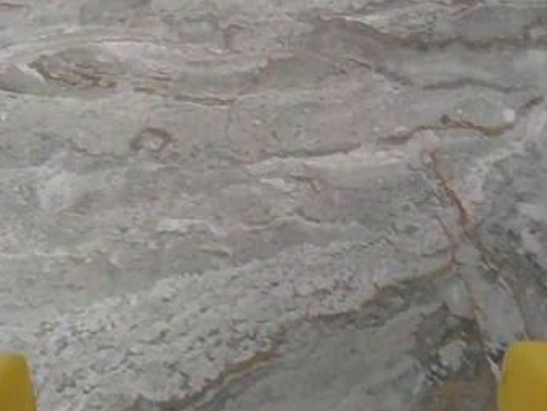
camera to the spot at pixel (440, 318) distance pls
approximately 18.1 cm
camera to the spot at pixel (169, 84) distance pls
approximately 23.6 cm
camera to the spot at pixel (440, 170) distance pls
approximately 20.6 cm
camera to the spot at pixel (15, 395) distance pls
approximately 9.1 cm
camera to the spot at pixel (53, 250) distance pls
approximately 20.3 cm
